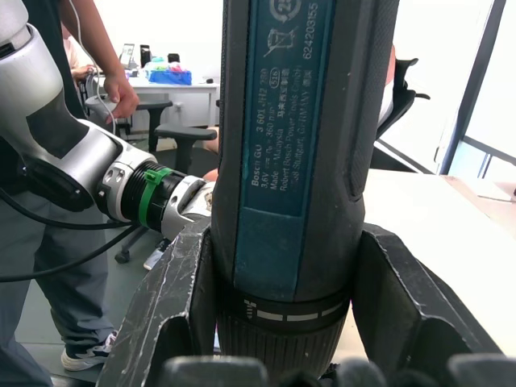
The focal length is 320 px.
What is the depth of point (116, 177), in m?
0.27
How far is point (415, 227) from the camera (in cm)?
42.9
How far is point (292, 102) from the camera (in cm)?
6.0
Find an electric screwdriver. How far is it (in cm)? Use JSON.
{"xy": [303, 81], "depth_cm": 5.9}
